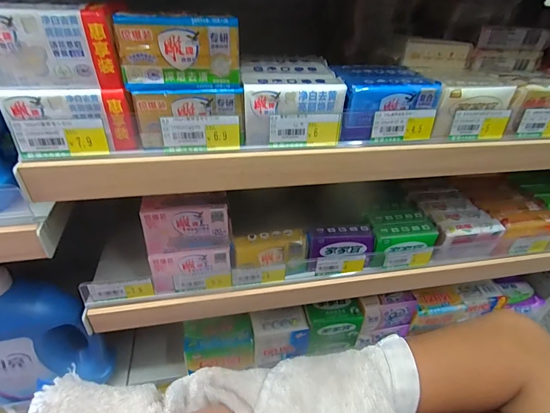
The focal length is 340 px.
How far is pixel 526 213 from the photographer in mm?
590

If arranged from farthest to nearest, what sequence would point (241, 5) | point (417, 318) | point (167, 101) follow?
point (417, 318)
point (241, 5)
point (167, 101)

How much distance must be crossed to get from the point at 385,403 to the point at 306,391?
58 millimetres

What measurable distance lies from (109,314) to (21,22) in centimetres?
36.2

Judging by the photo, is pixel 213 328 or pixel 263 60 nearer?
pixel 263 60

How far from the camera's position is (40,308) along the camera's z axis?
517 millimetres

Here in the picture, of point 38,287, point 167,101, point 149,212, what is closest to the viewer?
point 167,101

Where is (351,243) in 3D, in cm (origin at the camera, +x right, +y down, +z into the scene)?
(12.1, 5.8, 52.6)

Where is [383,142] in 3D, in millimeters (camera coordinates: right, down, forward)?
(131, -77, 406)

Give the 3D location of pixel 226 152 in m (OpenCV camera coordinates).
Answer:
(-0.052, -0.059, 0.373)

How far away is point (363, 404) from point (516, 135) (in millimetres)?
404

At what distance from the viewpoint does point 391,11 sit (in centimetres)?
55.5

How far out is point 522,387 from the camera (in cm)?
24.7

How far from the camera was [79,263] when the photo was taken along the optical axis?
537 mm

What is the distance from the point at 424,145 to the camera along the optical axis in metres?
0.423

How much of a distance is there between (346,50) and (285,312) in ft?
1.557

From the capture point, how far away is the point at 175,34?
1.012 feet

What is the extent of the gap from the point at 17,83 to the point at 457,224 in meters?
0.605

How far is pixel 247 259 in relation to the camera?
488 millimetres

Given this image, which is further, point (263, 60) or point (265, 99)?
point (263, 60)

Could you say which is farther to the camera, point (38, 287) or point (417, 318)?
point (417, 318)

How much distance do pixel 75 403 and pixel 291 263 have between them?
344 mm

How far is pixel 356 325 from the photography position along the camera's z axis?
640 millimetres
